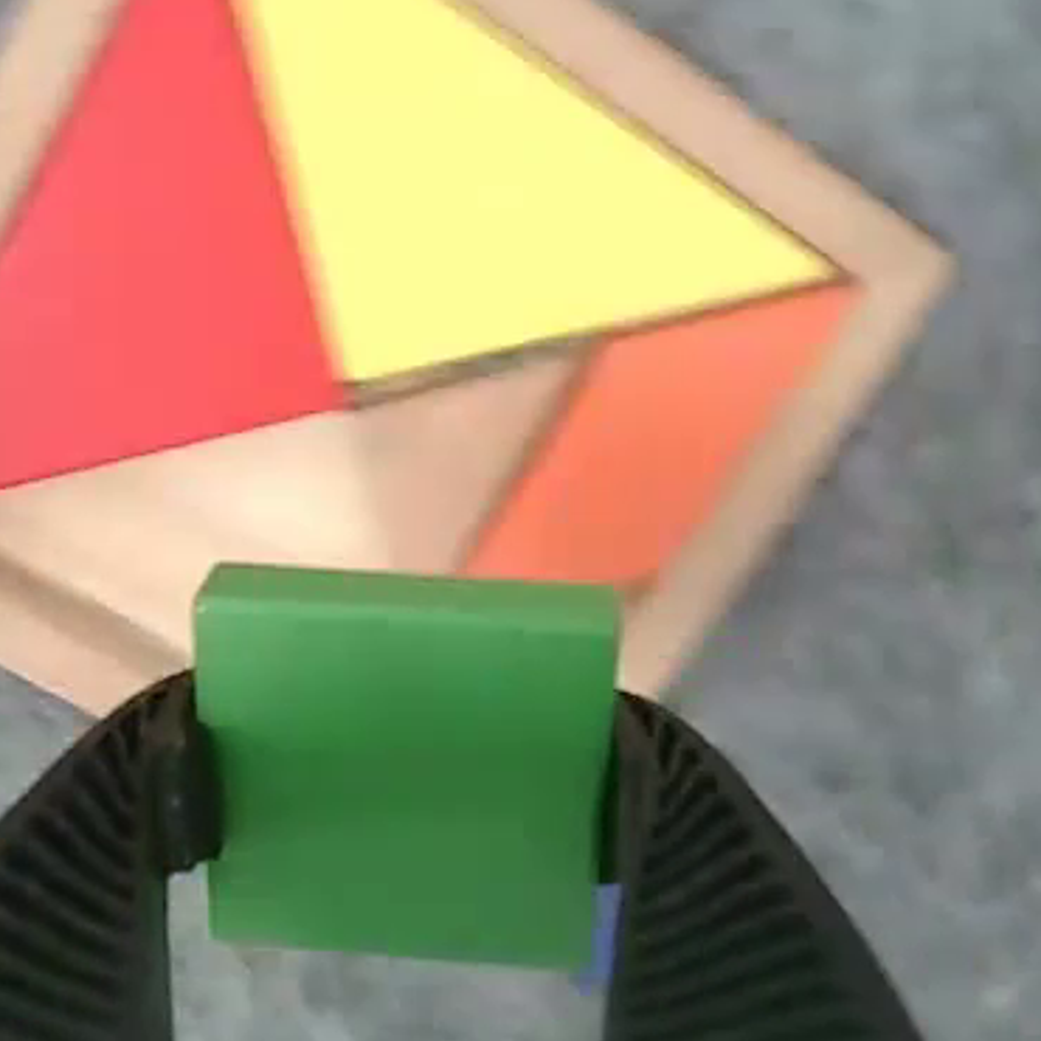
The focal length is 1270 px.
**Question:** Seen from the camera, which is farther off, the large yellow triangle seen at [479, 212] or the green square seen at [406, 721]?
**Answer:** large yellow triangle

**Question:** How wide should I open the fingers to get around the green square seen at [406, 721] in cm? Number only.
**Answer:** 3.6

**Question:** What's the camera's distance to the red triangle seen at [136, 319] in cm? Number only.
**Answer:** 17.8

